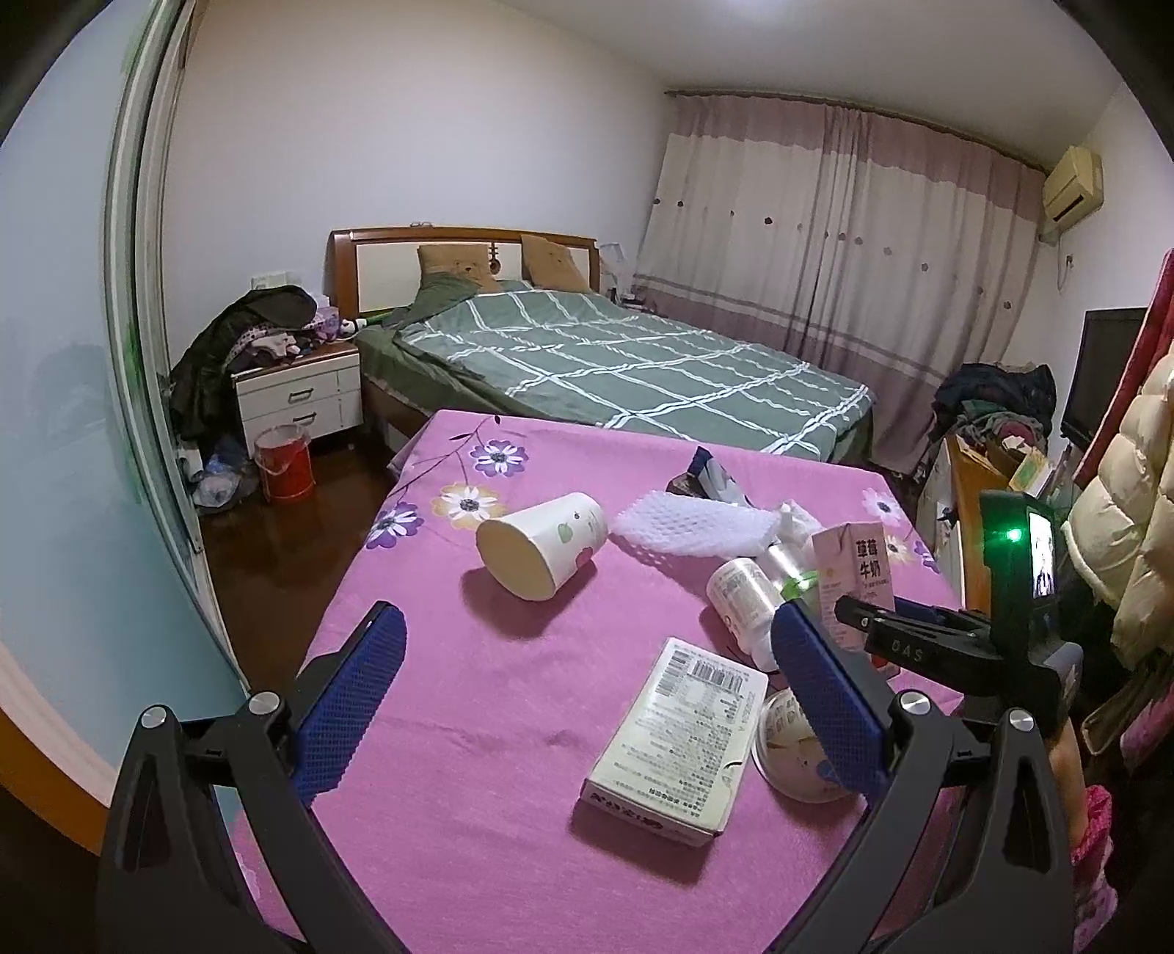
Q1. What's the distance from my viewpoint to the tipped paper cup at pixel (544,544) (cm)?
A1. 32 cm.

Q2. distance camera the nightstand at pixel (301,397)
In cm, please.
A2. 166 cm.

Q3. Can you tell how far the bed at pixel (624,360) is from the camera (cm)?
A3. 174 cm.

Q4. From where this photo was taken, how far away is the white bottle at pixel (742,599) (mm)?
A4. 314 mm.

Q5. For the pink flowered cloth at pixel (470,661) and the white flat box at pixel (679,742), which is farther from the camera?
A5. The pink flowered cloth.

